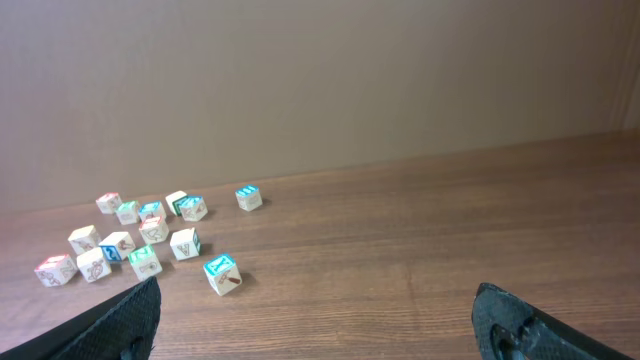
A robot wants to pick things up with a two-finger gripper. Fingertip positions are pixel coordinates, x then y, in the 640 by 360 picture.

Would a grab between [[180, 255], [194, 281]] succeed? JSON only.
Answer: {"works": false, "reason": "finger_hits_object"}

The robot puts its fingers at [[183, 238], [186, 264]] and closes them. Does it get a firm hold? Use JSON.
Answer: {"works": true}

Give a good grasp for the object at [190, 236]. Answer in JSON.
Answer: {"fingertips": [[166, 253], [211, 241]]}

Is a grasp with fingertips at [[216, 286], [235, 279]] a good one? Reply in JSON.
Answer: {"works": false, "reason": "too_narrow"}

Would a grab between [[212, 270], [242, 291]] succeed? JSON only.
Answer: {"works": true}

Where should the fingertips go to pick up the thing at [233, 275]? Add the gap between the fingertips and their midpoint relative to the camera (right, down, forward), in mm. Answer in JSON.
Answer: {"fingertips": [[204, 290], [246, 275]], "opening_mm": 49, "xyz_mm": [-105, 120, 374]}

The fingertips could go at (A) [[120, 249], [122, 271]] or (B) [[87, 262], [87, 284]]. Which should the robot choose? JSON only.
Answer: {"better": "B", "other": "misses"}

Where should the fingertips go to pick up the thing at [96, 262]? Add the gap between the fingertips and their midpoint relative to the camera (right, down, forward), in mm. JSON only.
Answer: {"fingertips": [[76, 270], [121, 264]], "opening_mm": 68, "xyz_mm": [-302, 122, 445]}

